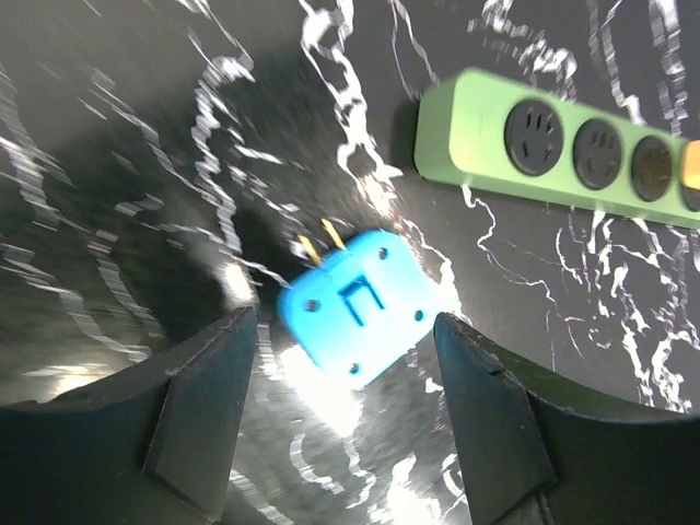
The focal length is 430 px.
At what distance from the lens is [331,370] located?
0.188 meters

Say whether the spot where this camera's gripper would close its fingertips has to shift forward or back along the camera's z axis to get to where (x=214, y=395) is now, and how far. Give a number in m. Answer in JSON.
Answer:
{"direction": "back", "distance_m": 0.046}

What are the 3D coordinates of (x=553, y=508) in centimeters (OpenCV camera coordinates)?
(3.3, 3.9, 6.8)

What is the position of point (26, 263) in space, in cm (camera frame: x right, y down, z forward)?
(-11.9, -0.1, 15.5)

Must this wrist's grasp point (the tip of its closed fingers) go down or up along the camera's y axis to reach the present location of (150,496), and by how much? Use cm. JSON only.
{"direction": "down", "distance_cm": 2.0}

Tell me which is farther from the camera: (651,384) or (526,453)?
(651,384)

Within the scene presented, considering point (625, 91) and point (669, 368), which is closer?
point (625, 91)

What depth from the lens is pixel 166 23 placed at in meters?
0.165

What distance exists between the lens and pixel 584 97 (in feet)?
0.833

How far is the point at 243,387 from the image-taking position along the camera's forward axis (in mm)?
131

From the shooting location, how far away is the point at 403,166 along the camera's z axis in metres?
0.211

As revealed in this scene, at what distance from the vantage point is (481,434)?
0.098m

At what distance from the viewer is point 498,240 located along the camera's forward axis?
0.781ft

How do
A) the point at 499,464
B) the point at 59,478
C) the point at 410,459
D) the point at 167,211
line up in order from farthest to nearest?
the point at 410,459 → the point at 167,211 → the point at 499,464 → the point at 59,478

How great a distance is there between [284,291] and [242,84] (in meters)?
0.090

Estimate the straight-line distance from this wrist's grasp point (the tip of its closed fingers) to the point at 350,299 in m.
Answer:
0.040

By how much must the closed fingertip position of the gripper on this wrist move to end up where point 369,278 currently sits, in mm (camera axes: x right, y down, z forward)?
(10, -14, 42)

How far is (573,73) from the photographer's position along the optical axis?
249 millimetres

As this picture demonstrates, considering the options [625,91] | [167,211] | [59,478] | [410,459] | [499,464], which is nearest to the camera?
[59,478]

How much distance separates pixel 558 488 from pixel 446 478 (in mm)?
197

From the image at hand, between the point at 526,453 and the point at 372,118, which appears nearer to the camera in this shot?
the point at 526,453

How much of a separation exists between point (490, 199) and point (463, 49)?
7.9cm

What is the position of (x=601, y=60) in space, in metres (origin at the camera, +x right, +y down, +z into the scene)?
(0.152, -0.125, 0.256)

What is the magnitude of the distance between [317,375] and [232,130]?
0.117 metres

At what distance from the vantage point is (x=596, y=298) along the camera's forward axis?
274mm

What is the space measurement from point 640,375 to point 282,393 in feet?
0.849

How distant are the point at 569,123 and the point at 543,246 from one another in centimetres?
7.2
